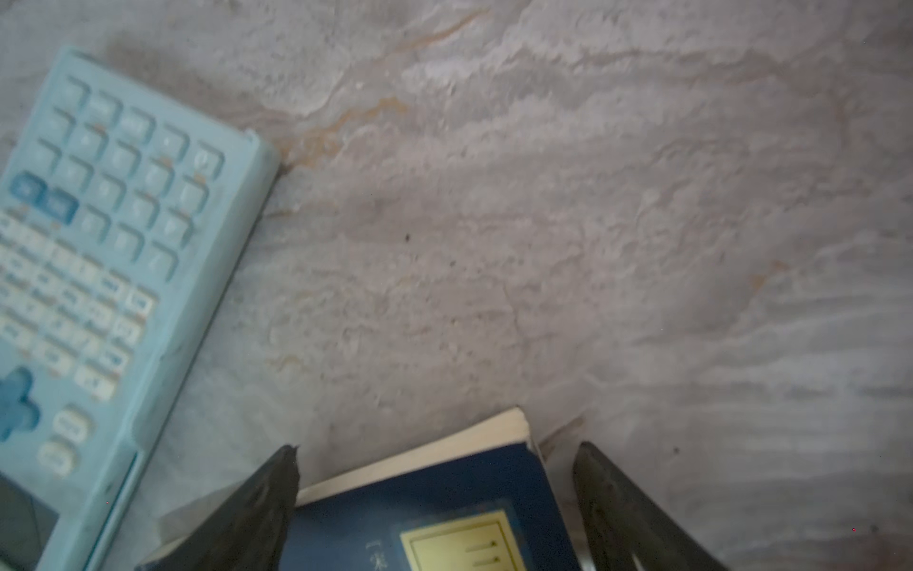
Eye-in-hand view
To point right at the light blue calculator located at (89, 271), I need to shift 10 cm to the left and 4 cm up.
